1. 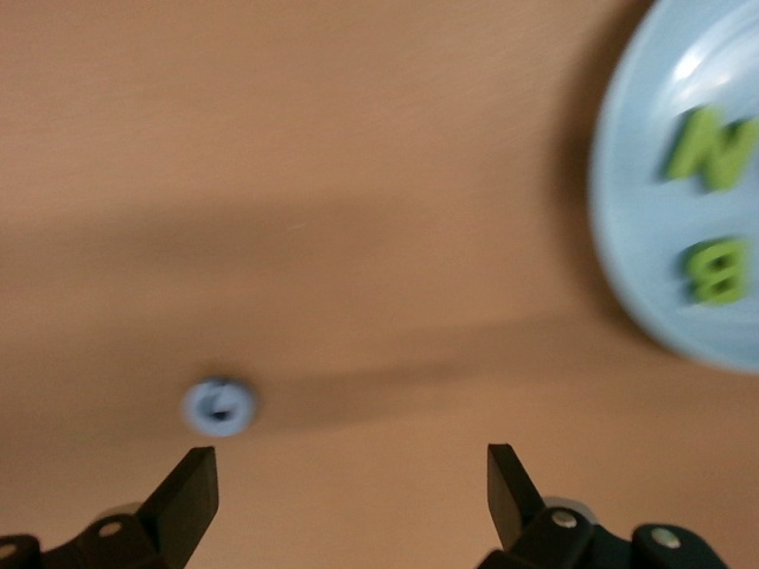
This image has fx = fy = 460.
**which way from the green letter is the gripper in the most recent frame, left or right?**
left

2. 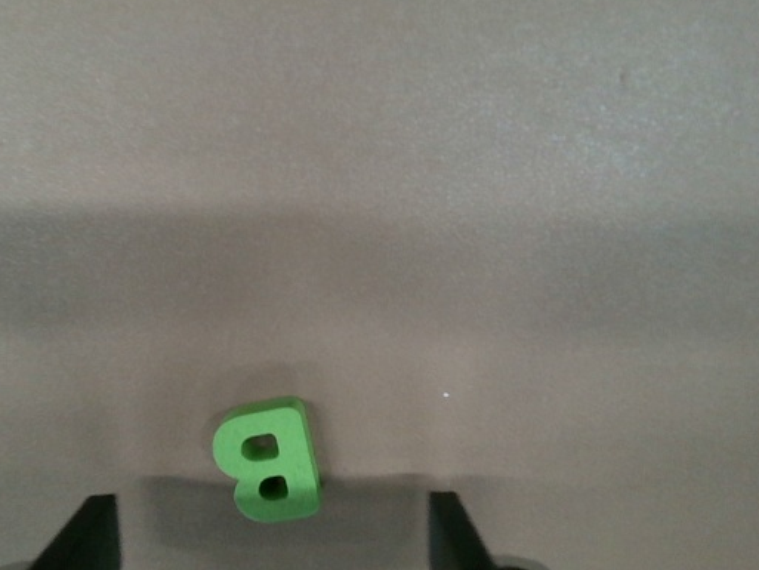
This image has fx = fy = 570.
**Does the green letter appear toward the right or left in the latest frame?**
left

